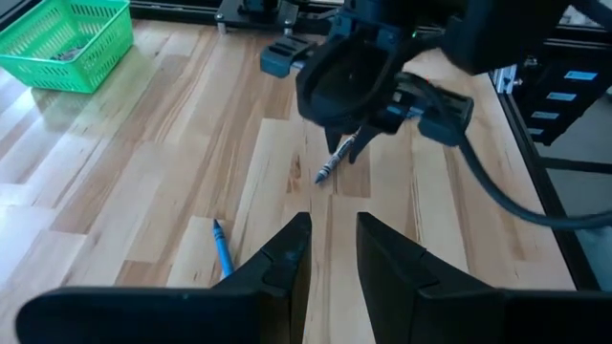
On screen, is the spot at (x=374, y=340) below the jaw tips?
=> Yep.
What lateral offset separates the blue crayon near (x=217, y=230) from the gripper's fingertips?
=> 95 mm to the left, approximately.
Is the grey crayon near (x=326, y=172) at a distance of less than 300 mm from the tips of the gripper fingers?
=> yep
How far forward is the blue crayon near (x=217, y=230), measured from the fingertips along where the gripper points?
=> 155 mm ahead.
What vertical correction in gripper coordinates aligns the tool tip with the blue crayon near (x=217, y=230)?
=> Move the gripper 92 mm down.
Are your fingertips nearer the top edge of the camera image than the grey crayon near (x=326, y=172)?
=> Nope.
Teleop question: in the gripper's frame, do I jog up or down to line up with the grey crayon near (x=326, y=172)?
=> It's down in the gripper's frame.
